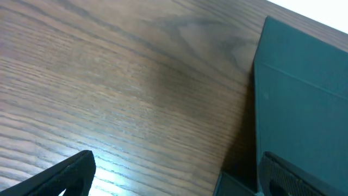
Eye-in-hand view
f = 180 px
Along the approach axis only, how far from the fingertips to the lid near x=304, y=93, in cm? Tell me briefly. The approach-axis offset between the TCP and the lid near x=304, y=93 is 17.5 centimeters.
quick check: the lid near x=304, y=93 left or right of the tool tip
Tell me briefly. Compared with the jaws, the lid near x=304, y=93 is off to the right.
